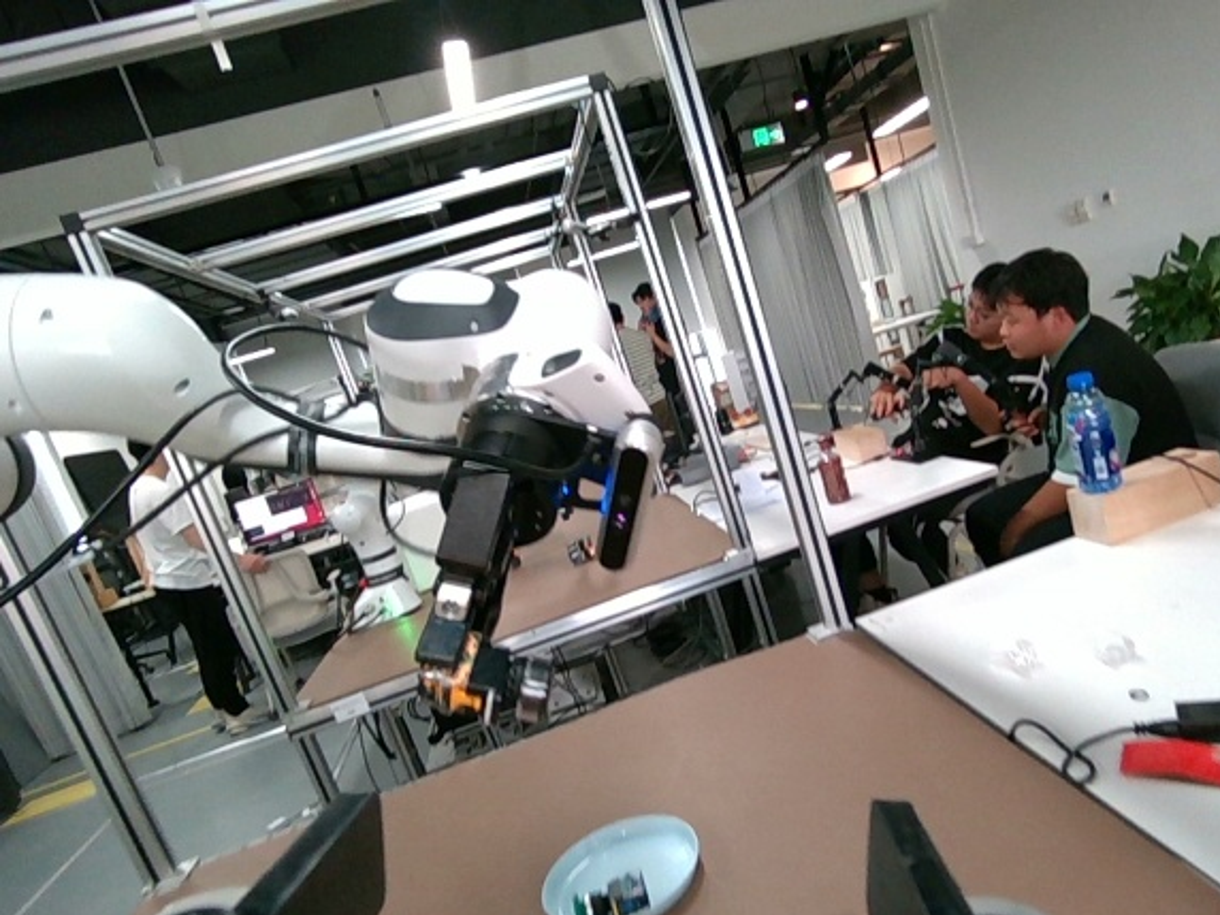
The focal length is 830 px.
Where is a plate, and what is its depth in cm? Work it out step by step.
Location: (655, 847)
Edges: (547, 914), (696, 840)
Size in the image = √((696 - 547)² + (914 - 840)²) = 166 px
Actual size ≈ 18.0 cm
Depth = focal length · actual size / size in the image = 830 · 18.0 / 166 = 90.0 cm
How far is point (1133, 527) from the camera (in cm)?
143.6
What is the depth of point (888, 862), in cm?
13.2
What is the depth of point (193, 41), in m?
1.148
